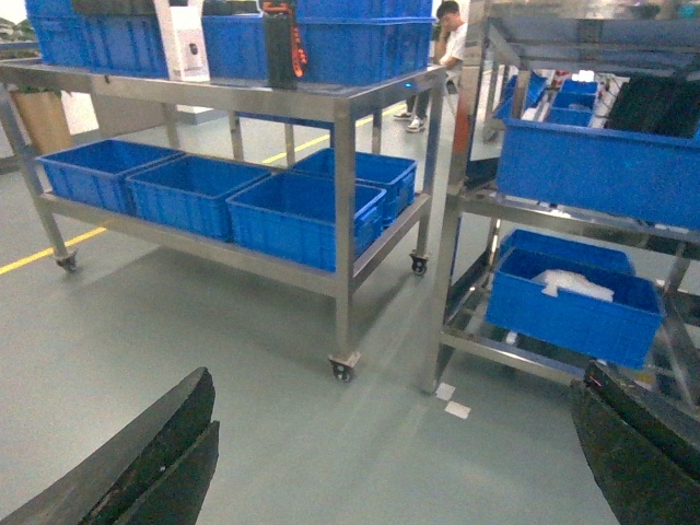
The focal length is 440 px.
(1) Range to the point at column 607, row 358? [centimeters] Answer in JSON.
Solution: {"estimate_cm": 119.0}
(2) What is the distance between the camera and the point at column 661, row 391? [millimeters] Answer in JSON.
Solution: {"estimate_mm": 1349}
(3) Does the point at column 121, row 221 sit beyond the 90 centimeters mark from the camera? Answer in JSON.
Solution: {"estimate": true}
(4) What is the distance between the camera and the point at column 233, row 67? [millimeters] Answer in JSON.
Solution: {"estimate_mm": 1331}
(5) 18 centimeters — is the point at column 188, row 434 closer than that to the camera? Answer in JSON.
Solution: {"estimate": true}
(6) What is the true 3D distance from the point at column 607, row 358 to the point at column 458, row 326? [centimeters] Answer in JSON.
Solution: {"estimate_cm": 48.9}
